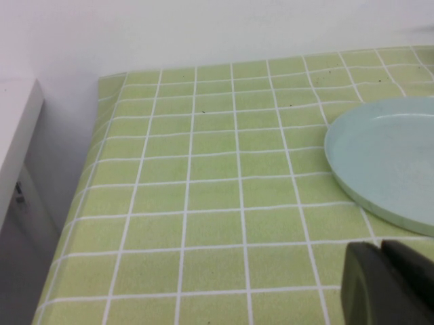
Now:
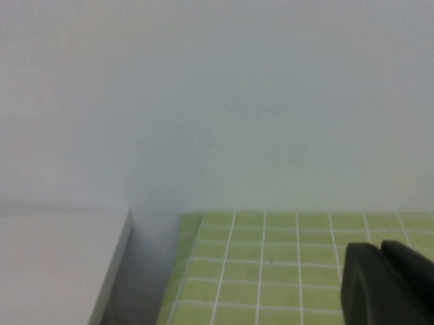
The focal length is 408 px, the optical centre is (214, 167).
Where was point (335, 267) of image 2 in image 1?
[273, 110]
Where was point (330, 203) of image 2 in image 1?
[267, 48]
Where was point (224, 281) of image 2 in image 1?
[151, 136]
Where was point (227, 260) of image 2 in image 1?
[154, 116]
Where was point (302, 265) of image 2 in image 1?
[238, 111]
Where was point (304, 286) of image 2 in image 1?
[240, 130]
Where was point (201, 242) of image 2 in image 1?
[124, 102]
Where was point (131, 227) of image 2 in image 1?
[43, 98]
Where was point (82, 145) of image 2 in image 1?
out of view
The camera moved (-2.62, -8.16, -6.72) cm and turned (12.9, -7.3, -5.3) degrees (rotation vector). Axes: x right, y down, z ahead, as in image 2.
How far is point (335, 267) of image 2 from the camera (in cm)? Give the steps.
Same point in image 1: (273, 110)
Lens distortion: small
Corrected for the turn = (273, 110) rotated by (-12.9, 7.3, 5.3) degrees = (328, 210)
Parallax in y = 210 − 267 = -57 px
Pixels from centre = 210 − 167 = 43 px
Depth = (focal length × move down − pixels from centre × move ahead) / parallax = (408 × (-8.16) − 43 × (-6.72)) / (-57) = (-3329.28 − (-288.96)) / (-57) = -3040.32 / (-57) = 53.3 cm
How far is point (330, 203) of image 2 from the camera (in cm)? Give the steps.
Same point in image 1: (267, 48)
Lens distortion: small
Corrected for the turn = (267, 48) rotated by (-12.9, 7.3, 5.3) degrees = (325, 149)
Parallax in y = 149 − 203 = -54 px
Pixels from centre = 149 − 167 = -18 px
Depth = (focal length × move down − pixels from centre × move ahead) / parallax = (408 × (-8.16) − (-18) × (-6.72)) / (-54) = (-3329.28 − 120.96) / (-54) = -3450.24 / (-54) = 63.9 cm
